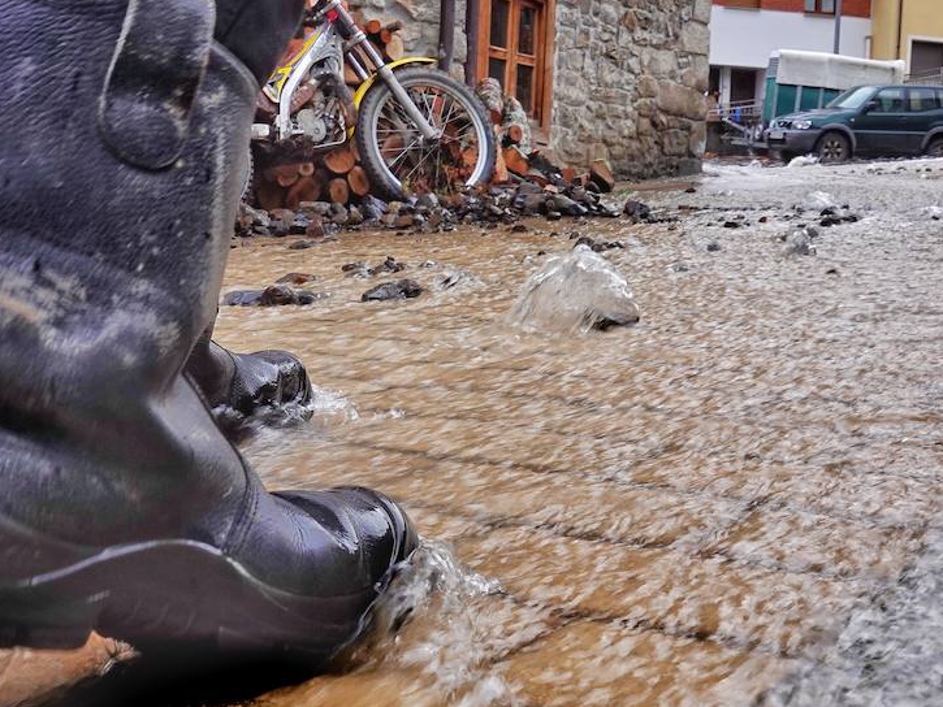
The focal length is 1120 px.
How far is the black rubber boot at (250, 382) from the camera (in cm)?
147.2
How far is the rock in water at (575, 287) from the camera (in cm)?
230.5
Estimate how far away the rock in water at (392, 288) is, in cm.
296.7
